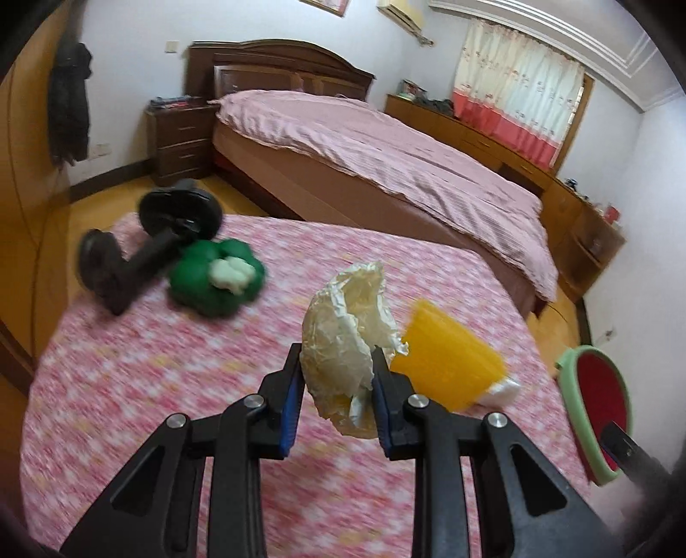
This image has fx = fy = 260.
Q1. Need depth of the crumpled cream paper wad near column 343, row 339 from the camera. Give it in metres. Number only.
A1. 0.091

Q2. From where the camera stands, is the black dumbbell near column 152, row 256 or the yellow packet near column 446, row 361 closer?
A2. yellow packet

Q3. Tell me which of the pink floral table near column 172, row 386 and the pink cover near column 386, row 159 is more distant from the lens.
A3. pink cover

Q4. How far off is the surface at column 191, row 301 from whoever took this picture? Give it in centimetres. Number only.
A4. 20.3

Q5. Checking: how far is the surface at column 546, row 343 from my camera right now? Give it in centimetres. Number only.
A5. 121.4

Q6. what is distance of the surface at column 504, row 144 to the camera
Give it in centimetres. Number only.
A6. 231.5

